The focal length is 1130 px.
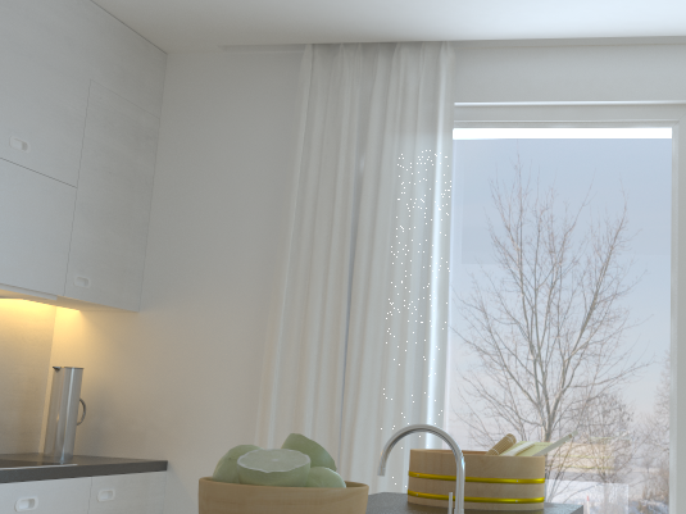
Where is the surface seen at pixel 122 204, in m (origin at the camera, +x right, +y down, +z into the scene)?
(-0.90, -0.22, 4.79)

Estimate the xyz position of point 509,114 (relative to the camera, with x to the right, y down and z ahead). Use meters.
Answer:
(0.69, -0.59, 4.67)

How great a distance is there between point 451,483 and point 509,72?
84.9 inches

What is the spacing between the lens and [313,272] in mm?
4674

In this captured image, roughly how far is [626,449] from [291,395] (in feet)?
4.38

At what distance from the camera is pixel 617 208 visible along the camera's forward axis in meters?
4.51

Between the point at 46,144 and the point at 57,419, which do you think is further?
the point at 57,419

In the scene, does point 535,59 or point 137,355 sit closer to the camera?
point 535,59

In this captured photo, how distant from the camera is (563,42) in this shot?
457 centimetres

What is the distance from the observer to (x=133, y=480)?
14.9ft

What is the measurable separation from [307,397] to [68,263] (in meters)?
1.05

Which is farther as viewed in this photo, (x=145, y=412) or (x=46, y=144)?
(x=145, y=412)

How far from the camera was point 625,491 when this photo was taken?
4348mm

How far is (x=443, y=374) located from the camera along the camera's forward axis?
178 inches

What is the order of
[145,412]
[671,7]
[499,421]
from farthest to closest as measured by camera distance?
[145,412] > [499,421] > [671,7]

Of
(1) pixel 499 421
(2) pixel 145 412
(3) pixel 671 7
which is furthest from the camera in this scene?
(2) pixel 145 412

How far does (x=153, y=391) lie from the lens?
4.89 m

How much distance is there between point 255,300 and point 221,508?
3.48m

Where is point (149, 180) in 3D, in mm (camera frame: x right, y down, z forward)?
(-833, -337, 5006)

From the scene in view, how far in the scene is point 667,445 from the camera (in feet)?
14.2

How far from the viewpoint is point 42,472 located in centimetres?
395

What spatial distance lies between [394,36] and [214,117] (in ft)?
2.96

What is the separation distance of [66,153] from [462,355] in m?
1.73
